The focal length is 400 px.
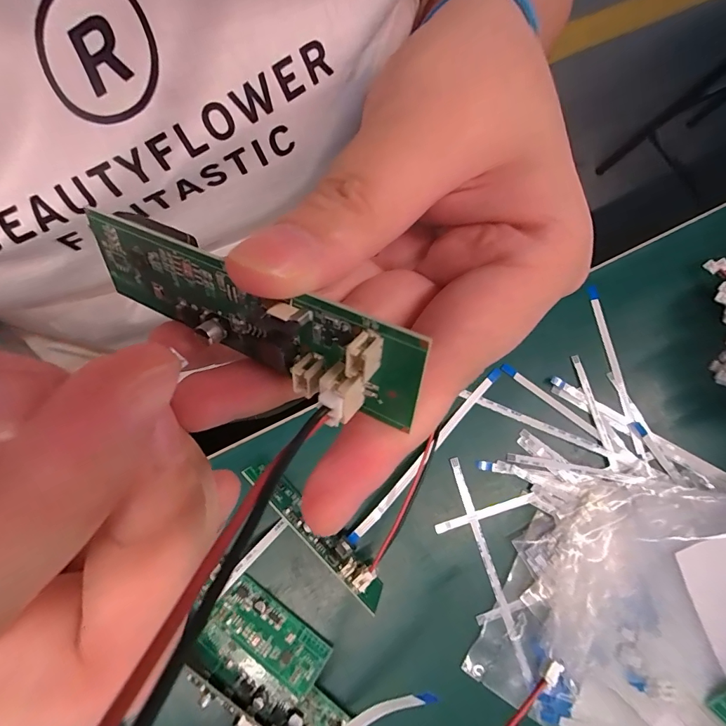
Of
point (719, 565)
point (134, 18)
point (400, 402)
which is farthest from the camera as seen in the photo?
point (719, 565)

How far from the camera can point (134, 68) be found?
0.384 ft

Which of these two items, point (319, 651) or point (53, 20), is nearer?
point (53, 20)

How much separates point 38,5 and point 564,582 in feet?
0.91

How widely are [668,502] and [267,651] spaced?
19.2 centimetres

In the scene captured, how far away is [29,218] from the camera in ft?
0.42

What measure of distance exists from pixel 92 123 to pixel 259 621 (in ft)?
0.67

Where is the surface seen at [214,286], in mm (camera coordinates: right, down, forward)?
(-30, -15, 79)

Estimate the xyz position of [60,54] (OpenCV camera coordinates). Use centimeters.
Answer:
(-9.0, -9.2, 11.8)

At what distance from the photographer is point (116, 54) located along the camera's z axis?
0.383ft

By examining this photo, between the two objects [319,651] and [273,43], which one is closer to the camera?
[273,43]

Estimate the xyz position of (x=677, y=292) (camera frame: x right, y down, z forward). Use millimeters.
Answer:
(187, -42, 235)

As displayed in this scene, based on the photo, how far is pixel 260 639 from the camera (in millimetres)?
177

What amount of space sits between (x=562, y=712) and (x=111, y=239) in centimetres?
25.0

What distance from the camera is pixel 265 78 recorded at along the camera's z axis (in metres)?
0.13

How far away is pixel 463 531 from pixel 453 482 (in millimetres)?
24

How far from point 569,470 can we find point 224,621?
0.581 ft

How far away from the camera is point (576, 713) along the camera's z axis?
6.90 inches

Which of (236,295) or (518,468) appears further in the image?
(518,468)

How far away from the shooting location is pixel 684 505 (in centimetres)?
17.8

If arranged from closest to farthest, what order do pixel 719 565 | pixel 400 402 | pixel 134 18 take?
pixel 400 402 < pixel 134 18 < pixel 719 565

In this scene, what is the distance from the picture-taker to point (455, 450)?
202 millimetres

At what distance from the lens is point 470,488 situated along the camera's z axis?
7.87 inches
